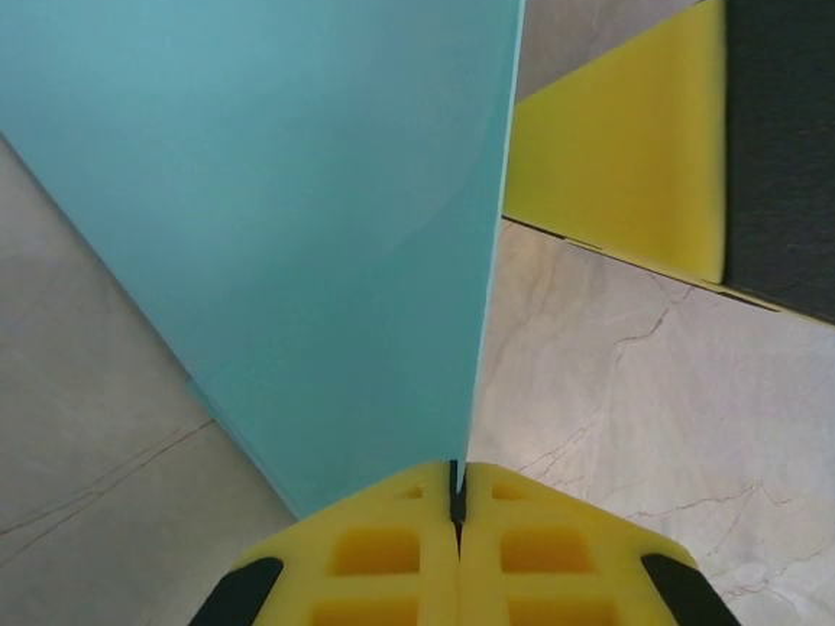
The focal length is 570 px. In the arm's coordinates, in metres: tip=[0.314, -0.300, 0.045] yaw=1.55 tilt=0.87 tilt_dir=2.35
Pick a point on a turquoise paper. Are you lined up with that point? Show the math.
Turquoise paper: pixel (265, 119)
Going straight down, the gripper lands at: (388, 475)
Error right in the picture ≈ -0.026 m
Error up in the picture ≈ 0.063 m
Picture right, in the arm's axes = (cos(yaw), sin(yaw)) = (cos(1.55), sin(1.55)) = (0.021, 1.000)
Picture up, in the arm's axes = (-sin(yaw), cos(yaw)) = (-1.000, 0.021)
Move = error right * picture right + error up * picture up = -0.026 * (0.021, 1.000) + 0.063 * (-1.000, 0.021) = (-0.064, -0.025) m
Goal = tip + move = (0.314, -0.300) + (-0.064, -0.025) = (0.250, -0.325) m
Length of the move = sqrt((-0.064)^2 + (-0.025)^2) = 0.069 m
Lined up (within 0.02 m)? 0.069 >= 0.02, so no
